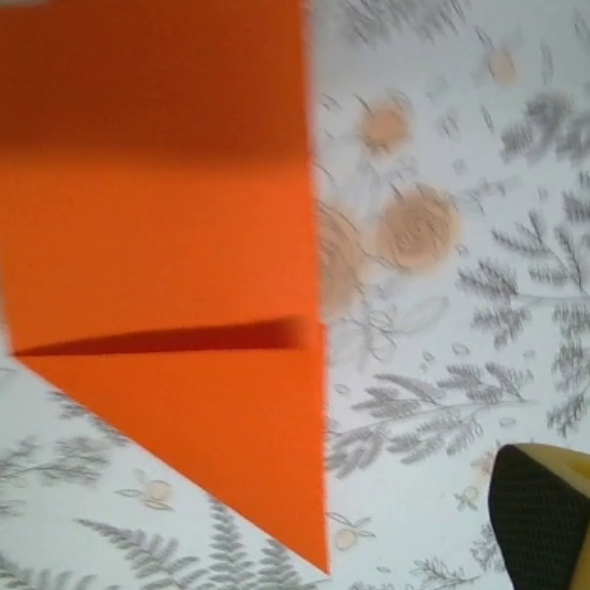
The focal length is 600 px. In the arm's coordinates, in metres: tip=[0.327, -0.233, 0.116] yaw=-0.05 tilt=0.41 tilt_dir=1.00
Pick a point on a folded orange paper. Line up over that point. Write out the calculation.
Folded orange paper: pixel (169, 302)
Spot straight below the gripper: (163, 334)
Error right in the picture ≈ 0.002 m
Error up in the picture ≈ 0.010 m
Picture right, in the arm's axes = (cos(yaw), sin(yaw)) = (cos(-0.05), sin(-0.05)) = (0.999, -0.050)
Picture up, in the arm's axes = (-sin(yaw), cos(yaw)) = (0.050, 0.999)
Move = error right × picture right + error up × picture up = 0.002 × (0.999, -0.050) + 0.010 × (0.050, 0.999) = (0.002, 0.010) m
Goal = tip + move = (0.327, -0.233) + (0.002, 0.010) = (0.329, -0.223) m
Length of the move = √(0.002² + 0.010²) = 0.010 m
Already lined up (within 0.02 m)? 0.010 < 0.02, so yes
